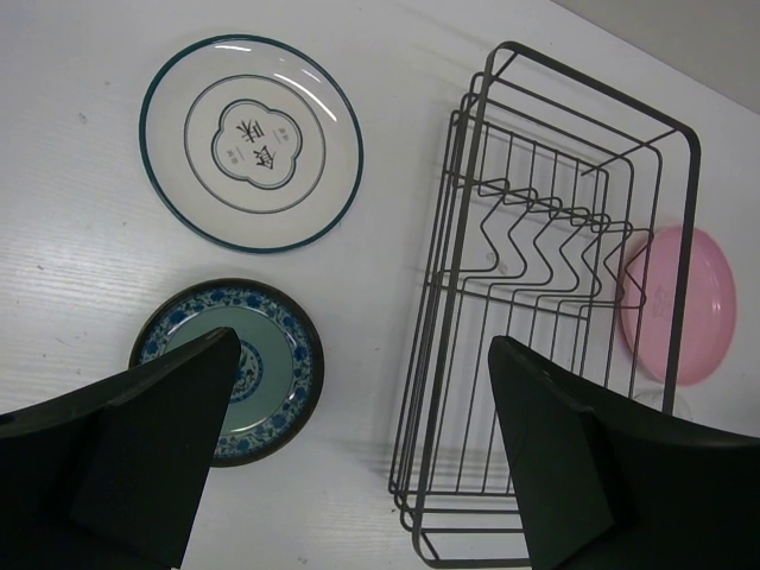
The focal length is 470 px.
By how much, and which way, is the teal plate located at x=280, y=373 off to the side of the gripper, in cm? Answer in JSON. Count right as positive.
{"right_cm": -8.0}

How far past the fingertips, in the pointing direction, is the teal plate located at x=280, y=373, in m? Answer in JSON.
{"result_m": 0.116}

